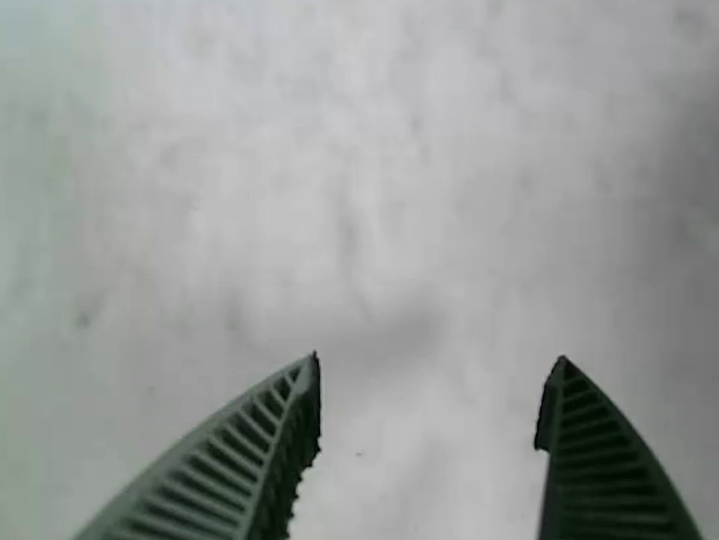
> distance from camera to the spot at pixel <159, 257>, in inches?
7.0 inches
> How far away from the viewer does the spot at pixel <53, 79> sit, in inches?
7.4 inches
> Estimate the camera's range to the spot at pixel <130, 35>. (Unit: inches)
7.3 inches
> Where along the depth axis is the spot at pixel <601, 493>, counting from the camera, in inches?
3.6 inches
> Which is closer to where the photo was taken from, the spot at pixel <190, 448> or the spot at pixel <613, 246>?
the spot at pixel <190, 448>
